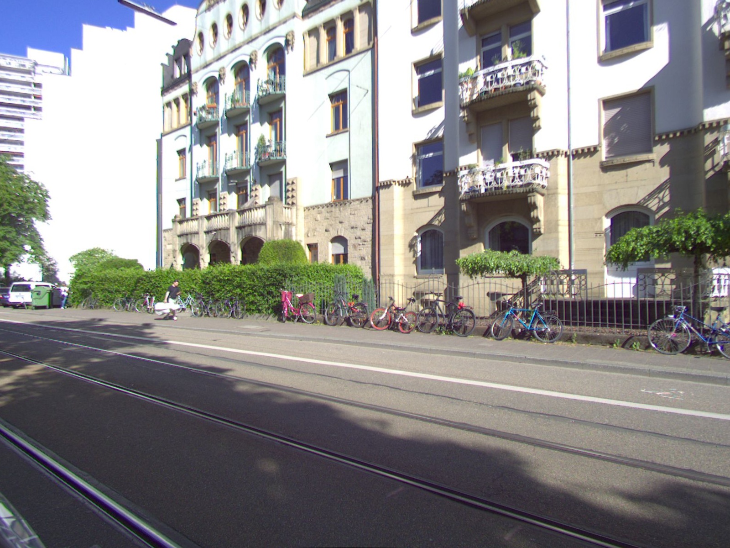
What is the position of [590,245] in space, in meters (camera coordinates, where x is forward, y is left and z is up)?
(15.63, -7.62, 0.96)

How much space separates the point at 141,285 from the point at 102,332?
852 cm

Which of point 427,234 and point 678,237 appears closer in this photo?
point 678,237

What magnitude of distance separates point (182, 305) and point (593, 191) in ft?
60.1

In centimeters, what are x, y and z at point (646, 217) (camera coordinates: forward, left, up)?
(1521, -923, 180)

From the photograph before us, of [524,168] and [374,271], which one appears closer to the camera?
[524,168]

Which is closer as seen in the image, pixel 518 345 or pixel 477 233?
pixel 518 345

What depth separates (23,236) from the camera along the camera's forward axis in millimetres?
38077

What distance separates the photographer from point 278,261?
58.5 ft

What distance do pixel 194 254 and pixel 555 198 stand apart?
22.2 metres

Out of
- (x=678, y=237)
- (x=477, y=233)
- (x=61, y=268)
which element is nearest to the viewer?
(x=678, y=237)

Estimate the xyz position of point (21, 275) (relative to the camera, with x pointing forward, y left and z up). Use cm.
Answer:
(6525, 5025, -26)

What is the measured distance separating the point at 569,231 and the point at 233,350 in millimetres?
11997

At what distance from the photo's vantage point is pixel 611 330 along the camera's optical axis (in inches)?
413

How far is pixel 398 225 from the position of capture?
2032 cm

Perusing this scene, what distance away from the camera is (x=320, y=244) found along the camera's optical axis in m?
23.3

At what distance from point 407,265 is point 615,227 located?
26.5 ft

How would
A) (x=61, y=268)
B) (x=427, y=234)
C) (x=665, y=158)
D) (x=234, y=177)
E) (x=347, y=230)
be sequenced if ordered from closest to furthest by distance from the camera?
(x=665, y=158) → (x=427, y=234) → (x=347, y=230) → (x=234, y=177) → (x=61, y=268)

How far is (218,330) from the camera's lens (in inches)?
566

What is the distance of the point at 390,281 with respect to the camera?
20269 mm

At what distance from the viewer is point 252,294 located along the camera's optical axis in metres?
17.3

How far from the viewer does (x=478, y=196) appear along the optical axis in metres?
16.5

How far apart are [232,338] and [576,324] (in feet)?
30.6
